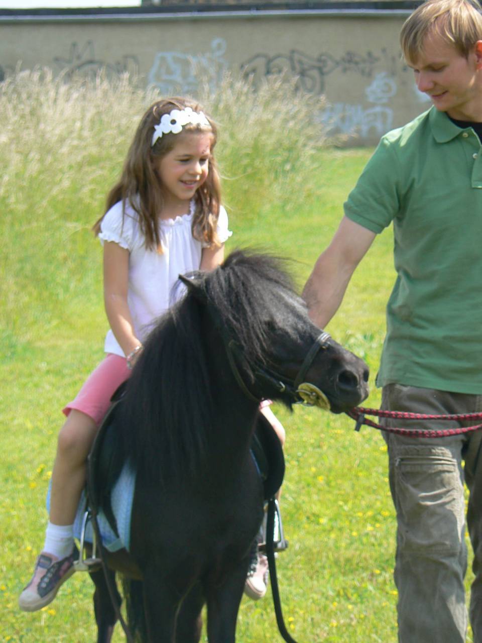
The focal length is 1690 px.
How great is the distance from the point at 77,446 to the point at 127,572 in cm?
53

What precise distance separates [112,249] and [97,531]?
1293 millimetres

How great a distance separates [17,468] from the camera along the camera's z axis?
37.8 ft

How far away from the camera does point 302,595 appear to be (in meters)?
8.37

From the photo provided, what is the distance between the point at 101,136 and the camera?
75.2 ft

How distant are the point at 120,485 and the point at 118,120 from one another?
18.0m

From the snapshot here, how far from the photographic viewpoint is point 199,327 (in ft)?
18.2

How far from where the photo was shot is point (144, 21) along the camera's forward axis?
42969mm

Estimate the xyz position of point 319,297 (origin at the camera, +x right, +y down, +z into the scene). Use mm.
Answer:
(282, -86, 6102)

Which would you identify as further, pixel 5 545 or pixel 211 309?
pixel 5 545

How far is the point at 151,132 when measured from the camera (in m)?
7.21

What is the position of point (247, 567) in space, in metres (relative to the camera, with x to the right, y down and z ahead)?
(0.02, 0.91, 6.26)

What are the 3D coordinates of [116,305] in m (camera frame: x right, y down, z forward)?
(-0.50, -0.07, 6.82)

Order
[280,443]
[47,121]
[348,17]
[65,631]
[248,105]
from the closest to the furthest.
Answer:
1. [280,443]
2. [65,631]
3. [47,121]
4. [248,105]
5. [348,17]

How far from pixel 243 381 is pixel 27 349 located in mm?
11334

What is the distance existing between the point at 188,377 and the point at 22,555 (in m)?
3.90

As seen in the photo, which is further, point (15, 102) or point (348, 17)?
point (348, 17)

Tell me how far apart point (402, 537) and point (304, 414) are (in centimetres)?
701

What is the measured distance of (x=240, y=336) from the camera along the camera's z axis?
5195mm

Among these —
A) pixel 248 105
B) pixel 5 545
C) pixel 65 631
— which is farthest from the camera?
pixel 248 105

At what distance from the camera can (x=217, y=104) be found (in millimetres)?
29250

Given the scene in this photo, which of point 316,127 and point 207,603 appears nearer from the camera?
point 207,603

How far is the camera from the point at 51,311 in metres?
18.1
